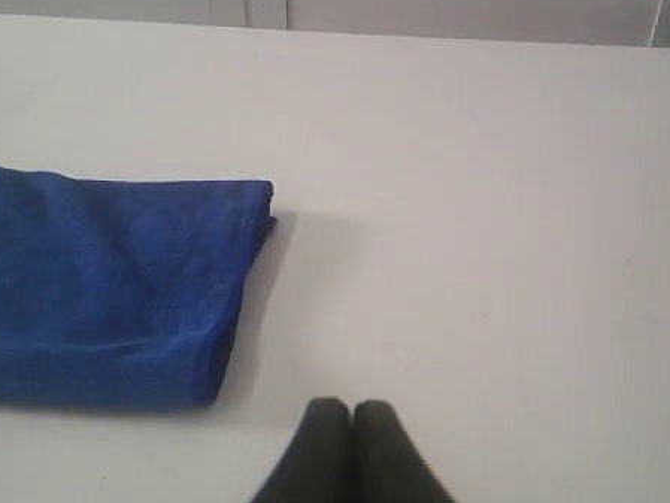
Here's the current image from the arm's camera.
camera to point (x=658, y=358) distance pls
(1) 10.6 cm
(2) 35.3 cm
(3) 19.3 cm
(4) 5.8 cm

2

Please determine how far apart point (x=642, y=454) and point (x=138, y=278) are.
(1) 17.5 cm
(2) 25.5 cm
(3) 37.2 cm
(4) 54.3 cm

2

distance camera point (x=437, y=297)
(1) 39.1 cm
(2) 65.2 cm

1

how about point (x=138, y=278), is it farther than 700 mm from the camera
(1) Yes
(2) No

2

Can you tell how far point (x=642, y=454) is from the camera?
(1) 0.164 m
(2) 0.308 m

2

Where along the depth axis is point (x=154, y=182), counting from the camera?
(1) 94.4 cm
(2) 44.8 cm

2

